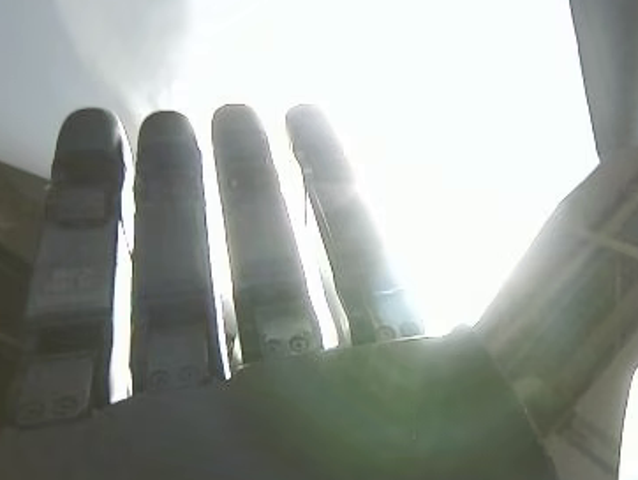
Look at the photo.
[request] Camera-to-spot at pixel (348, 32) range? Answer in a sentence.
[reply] Looking through the camera, the spot at pixel (348, 32) is about 62.9cm away.
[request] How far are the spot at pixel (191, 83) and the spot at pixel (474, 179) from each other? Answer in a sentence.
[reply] The 3D distance between the spot at pixel (191, 83) and the spot at pixel (474, 179) comes to 52.4cm.
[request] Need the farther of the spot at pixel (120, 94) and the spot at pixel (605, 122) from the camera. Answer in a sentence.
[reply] Of the spot at pixel (120, 94) and the spot at pixel (605, 122), the one with the larger depth is the spot at pixel (605, 122).
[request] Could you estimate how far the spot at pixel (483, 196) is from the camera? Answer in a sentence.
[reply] From the lens, the spot at pixel (483, 196) is about 94.3cm away.
